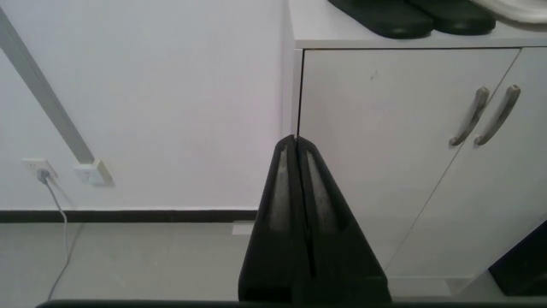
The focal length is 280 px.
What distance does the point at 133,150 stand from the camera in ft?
2.72

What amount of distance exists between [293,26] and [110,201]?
94.8 centimetres

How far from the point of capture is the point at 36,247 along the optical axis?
1.00 meters

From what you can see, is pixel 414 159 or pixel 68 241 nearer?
pixel 414 159

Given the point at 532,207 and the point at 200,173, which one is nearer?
the point at 532,207

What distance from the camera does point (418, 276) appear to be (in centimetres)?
79.0

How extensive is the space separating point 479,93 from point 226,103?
53.7 cm

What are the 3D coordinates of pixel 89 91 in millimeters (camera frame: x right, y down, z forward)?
(-461, -169, 698)

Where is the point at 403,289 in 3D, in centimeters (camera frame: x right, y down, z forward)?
(43.8, 43.0, 89.2)

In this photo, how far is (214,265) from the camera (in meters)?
0.96

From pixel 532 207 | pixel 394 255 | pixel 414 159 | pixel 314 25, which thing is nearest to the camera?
pixel 314 25

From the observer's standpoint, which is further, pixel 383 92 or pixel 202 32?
pixel 202 32

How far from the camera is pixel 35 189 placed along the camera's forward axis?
3.114 ft

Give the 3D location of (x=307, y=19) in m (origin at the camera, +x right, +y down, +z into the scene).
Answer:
(0.049, -0.184, 0.363)

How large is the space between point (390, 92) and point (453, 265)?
627mm

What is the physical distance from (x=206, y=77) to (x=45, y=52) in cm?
36.8

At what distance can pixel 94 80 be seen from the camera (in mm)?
679

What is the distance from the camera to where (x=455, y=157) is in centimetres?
45.7

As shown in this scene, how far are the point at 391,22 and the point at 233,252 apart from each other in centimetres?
88.3

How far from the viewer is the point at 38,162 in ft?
2.81

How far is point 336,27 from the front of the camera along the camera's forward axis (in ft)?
1.12

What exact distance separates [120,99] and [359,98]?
2.028 ft

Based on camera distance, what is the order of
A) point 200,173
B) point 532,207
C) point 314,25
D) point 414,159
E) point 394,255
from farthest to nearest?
point 200,173, point 394,255, point 532,207, point 414,159, point 314,25
